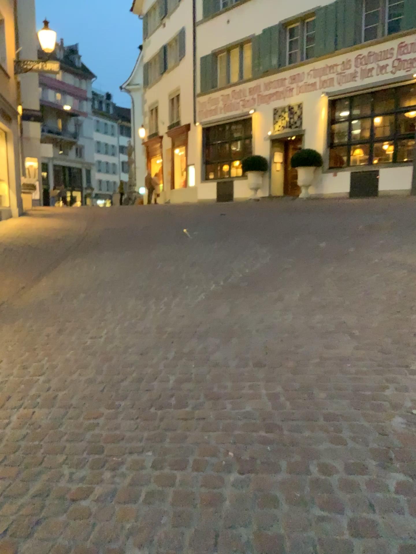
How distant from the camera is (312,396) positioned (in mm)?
2648

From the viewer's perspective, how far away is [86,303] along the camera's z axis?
15.5 feet

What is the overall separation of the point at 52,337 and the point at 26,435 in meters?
1.52

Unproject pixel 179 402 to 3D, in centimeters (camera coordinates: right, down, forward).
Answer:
(-16, 76, 266)

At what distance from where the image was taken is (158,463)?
2086mm

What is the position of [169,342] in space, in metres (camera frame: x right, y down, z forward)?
(-0.30, 0.55, 3.60)

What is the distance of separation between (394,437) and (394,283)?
2.93m

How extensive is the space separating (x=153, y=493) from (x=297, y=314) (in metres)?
2.50

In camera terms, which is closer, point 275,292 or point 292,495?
point 292,495

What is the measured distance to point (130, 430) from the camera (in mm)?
2379

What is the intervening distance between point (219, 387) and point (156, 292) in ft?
7.53

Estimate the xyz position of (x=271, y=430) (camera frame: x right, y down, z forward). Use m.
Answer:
(0.32, 0.80, 2.31)

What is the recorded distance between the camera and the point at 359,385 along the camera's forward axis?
2756mm

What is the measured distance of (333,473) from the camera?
76.5 inches

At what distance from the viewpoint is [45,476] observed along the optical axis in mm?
2041

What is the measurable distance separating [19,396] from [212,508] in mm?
1592

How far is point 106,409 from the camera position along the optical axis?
2615 millimetres

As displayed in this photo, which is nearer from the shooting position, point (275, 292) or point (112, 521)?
point (112, 521)

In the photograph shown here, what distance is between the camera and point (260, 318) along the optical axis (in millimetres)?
4031

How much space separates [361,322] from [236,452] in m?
2.06
